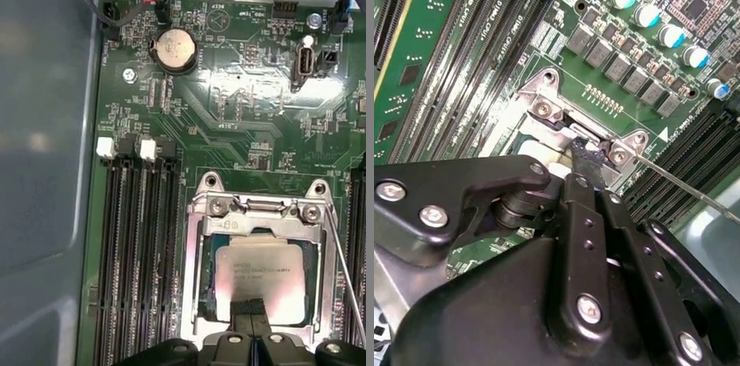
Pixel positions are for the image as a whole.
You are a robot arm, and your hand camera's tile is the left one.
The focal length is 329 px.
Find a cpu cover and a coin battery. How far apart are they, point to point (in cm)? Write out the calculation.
Cpu cover: at (254, 209), depth ≈ 16.3 cm
Coin battery: at (173, 48), depth ≈ 16.6 cm
Difference across the image ≈ 9.1 cm
Depth difference = 16.6 - 16.3 = 0.3 cm
Total distance = √(difference across the image² + depth difference²) = √(9.1² + 0.3²) = 9.1 cm
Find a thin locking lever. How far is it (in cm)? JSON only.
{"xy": [345, 270], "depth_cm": 16.4}
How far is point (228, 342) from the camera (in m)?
0.10
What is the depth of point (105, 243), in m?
0.17
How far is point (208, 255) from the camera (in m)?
0.16
